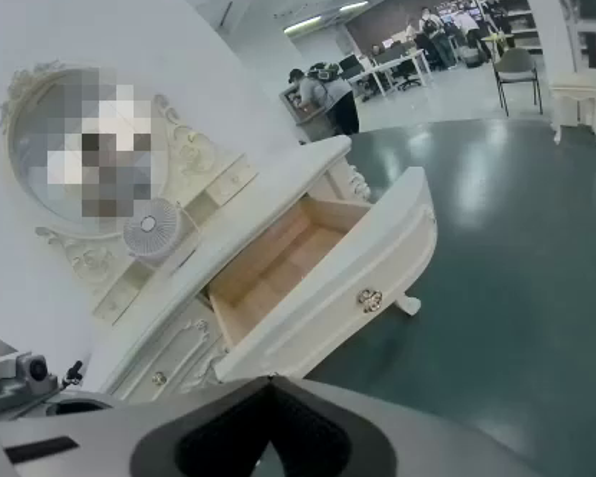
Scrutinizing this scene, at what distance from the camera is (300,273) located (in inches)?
17.35

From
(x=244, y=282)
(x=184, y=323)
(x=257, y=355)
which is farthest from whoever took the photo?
(x=244, y=282)

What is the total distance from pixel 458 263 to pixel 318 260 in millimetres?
841

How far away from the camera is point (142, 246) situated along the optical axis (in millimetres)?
419

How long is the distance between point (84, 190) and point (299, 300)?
764 millimetres

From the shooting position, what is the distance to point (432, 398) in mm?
581

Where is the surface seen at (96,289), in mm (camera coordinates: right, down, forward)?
(-705, 154, 566)

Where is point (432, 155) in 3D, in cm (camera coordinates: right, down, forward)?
(115.7, -73.5, 172.3)

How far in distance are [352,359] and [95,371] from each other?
95.0 cm

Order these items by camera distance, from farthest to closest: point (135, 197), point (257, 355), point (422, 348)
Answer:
1. point (422, 348)
2. point (135, 197)
3. point (257, 355)

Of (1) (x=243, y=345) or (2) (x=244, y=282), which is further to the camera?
(2) (x=244, y=282)

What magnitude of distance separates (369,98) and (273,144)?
5220mm

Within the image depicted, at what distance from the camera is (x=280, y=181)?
1.623ft

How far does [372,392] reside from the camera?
0.707 meters

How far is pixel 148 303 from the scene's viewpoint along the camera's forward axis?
0.445 m

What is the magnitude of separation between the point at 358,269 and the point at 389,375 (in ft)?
2.445

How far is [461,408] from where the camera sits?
20.04 inches

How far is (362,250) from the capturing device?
0.246 m

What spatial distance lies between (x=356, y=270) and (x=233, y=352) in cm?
17.6

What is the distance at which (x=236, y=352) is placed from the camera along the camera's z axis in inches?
8.85

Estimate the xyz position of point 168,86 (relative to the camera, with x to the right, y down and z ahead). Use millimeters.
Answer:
(-420, -536, 609)

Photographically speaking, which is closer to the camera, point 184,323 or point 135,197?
point 184,323

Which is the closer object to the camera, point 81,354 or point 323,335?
point 323,335
